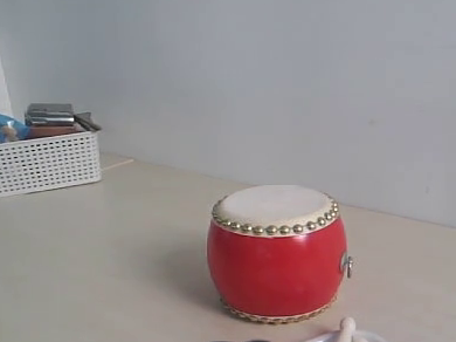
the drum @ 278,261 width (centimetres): 13.3
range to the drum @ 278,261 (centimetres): 51.7
